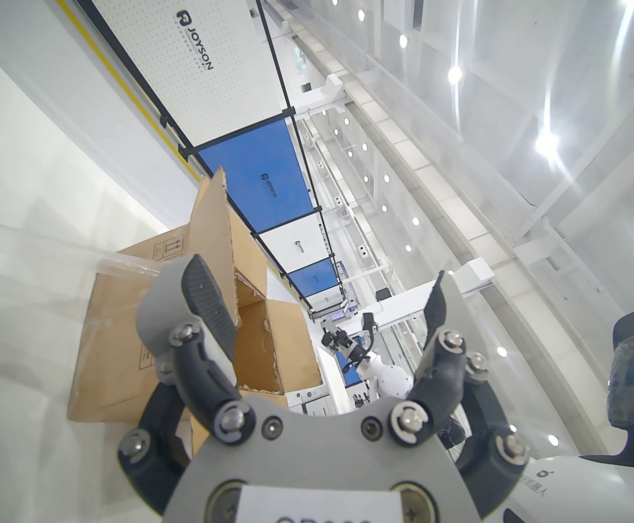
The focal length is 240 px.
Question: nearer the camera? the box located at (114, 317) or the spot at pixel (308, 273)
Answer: box located at (114, 317)

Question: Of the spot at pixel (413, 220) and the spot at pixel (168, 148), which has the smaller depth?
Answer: spot at pixel (168, 148)

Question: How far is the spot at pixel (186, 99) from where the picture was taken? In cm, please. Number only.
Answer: 194

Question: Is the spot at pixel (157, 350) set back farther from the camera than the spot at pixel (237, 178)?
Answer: nope

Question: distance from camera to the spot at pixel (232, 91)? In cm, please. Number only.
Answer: 199

